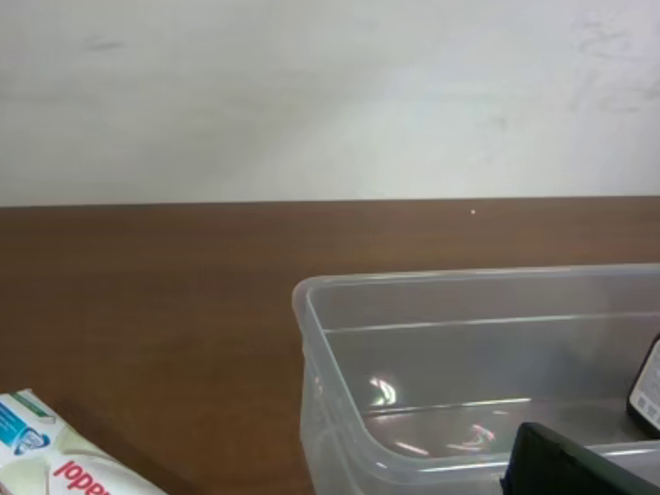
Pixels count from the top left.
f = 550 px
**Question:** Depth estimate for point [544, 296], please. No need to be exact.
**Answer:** 34 centimetres

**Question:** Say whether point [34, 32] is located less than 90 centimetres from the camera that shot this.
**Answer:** yes

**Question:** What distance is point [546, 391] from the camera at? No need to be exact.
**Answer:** 38 centimetres

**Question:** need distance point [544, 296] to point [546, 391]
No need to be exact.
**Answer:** 8 centimetres

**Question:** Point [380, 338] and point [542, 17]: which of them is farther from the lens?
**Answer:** point [542, 17]

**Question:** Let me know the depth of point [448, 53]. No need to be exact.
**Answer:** 62 centimetres

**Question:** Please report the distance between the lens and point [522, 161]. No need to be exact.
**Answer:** 71 centimetres

